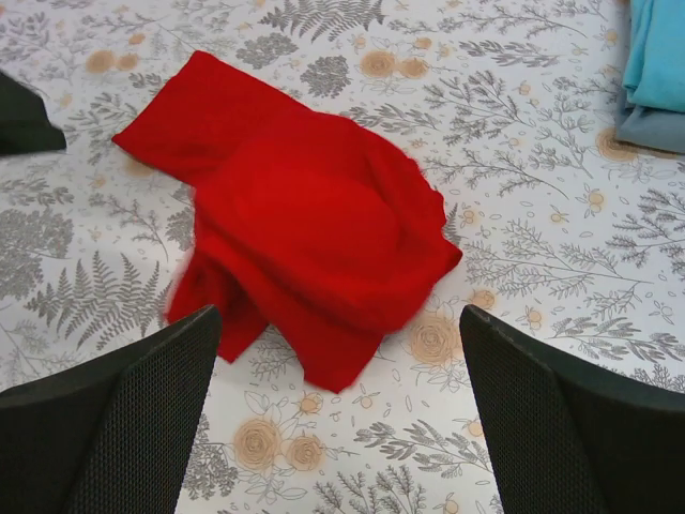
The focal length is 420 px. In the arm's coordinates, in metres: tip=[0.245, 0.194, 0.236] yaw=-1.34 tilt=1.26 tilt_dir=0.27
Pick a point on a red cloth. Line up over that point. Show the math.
Red cloth: at (322, 245)
Where the gripper would land: (379, 383)
Offset right in the picture ≈ -0.032 m
Offset up in the picture ≈ 0.087 m
Picture right, in the arm's axes = (cos(yaw), sin(yaw)) = (cos(-1.34), sin(-1.34)) = (0.229, -0.973)
Picture up, in the arm's axes = (-sin(yaw), cos(yaw)) = (0.973, 0.229)
Move = offset right * picture right + offset up * picture up = -0.032 * (0.229, -0.973) + 0.087 * (0.973, 0.229) = (0.077, 0.051) m
Goal = tip + move = (0.245, 0.194) + (0.077, 0.051) = (0.322, 0.245) m
Distance to move = sqrt(0.077^2 + 0.051^2) = 0.092 m
Already lined up (within 0.02 m)? 0.092 >= 0.02, so no
